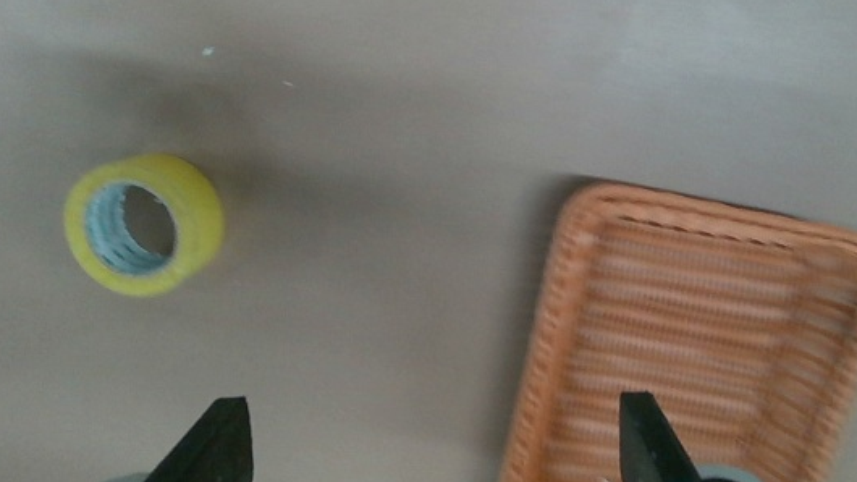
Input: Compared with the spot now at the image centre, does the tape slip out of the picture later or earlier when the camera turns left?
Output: later
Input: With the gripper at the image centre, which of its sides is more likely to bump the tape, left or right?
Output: left
